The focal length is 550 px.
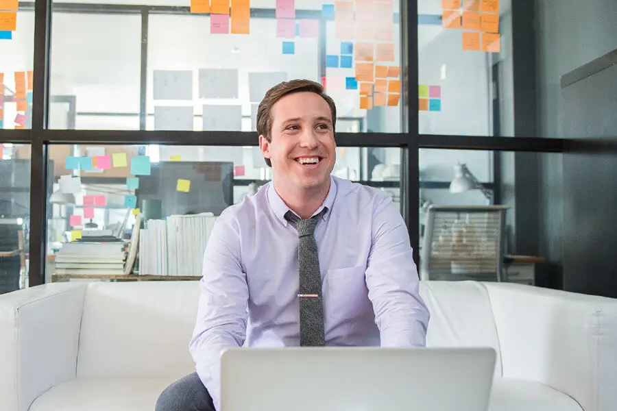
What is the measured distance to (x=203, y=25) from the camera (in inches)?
103

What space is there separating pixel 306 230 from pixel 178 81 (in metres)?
1.39

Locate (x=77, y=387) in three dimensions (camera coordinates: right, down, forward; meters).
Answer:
(-0.72, 0.57, 1.73)

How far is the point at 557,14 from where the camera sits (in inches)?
111

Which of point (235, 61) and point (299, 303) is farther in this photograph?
point (235, 61)

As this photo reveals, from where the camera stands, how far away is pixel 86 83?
2.55 m

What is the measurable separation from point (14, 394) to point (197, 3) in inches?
72.3

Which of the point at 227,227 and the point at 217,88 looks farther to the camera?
the point at 217,88

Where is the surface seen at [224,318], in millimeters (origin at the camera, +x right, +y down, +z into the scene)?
(-205, 277, 1355)

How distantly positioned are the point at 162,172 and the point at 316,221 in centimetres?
123

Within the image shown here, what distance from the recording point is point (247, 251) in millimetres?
1507

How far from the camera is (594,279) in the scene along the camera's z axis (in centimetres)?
251

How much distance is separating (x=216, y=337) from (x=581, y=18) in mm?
2493

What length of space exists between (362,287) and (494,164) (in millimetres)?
1474

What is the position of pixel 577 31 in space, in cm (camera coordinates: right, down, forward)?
(134, -86, 276)

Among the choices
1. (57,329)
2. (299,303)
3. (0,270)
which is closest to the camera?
(299,303)

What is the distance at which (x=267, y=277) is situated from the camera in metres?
1.51

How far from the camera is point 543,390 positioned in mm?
1710

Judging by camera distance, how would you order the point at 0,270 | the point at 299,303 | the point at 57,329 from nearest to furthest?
the point at 299,303 < the point at 57,329 < the point at 0,270

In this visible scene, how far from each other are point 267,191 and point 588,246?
1.69m

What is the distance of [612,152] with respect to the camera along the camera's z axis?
2.37m

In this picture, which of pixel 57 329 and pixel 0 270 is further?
pixel 0 270

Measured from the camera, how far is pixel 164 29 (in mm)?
2613
